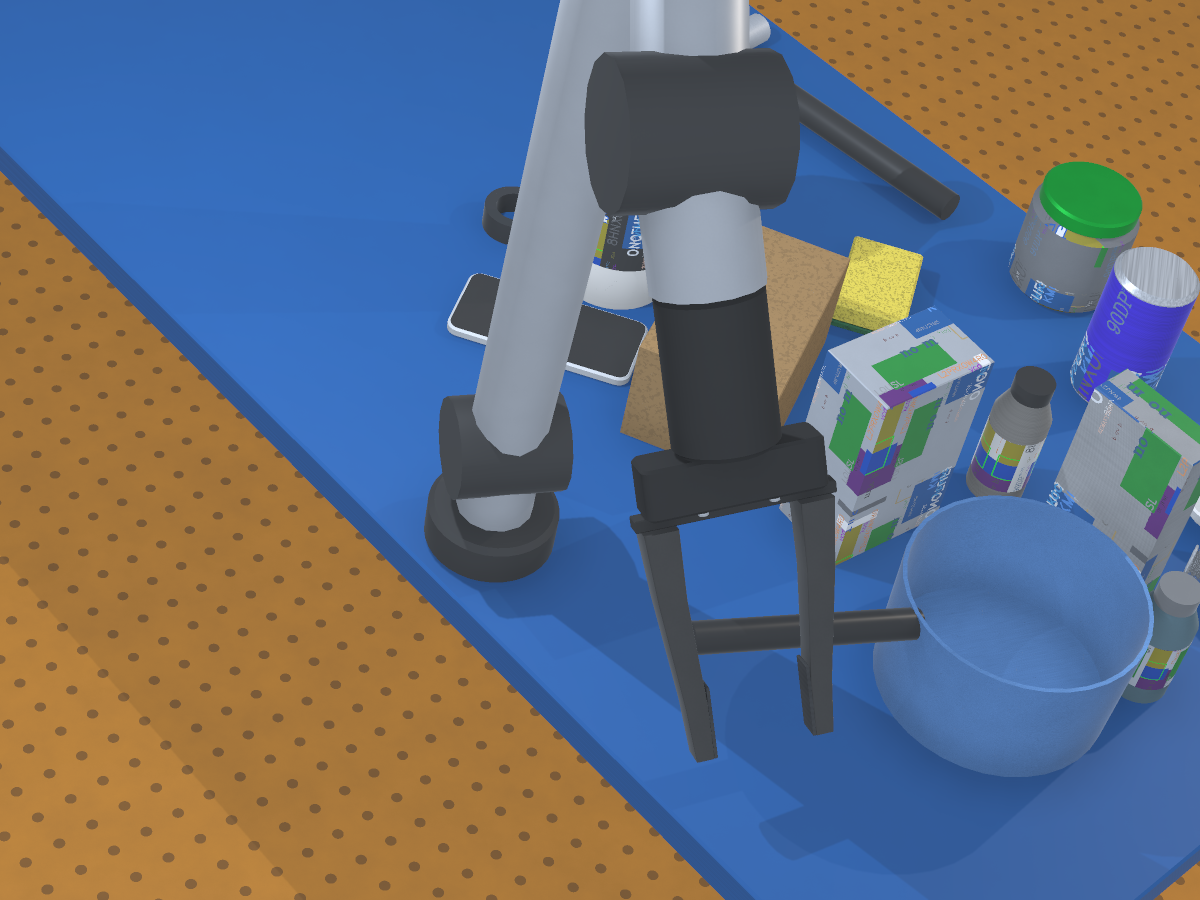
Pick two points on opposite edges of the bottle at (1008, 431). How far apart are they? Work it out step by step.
Physical size ≈ 4.4 cm
Edges: (986, 423), (1042, 445)
Apparent size = √((1042 − 986)² + (445 − 423)²) = 60 px
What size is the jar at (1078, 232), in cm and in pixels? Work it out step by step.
Physical size ≈ 12.1 cm
Edges: (1050, 308), (1103, 166)
Apparent size = √((1103 − 1050)² + (308 − 166)²) = 152 px
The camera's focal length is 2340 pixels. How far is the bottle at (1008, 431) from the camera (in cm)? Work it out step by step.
Depth = focal length × physical size ÷ apparent size = 2340 × 4.4 ÷ 60 = 171.6 cm
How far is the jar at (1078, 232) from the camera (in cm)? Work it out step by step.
Depth = focal length × physical size ÷ apparent size = 2340 × 12.1 ÷ 152 = 186.3 cm
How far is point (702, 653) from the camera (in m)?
1.44
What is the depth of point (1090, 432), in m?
1.61
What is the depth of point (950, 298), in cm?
188.5
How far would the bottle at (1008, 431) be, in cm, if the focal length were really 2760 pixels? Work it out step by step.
Depth = focal length × physical size ÷ apparent size = 2760 × 4.4 ÷ 60 = 202.4 cm
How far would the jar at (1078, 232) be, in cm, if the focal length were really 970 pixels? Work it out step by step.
Depth = focal length × physical size ÷ apparent size = 970 × 12.1 ÷ 152 = 77.2 cm
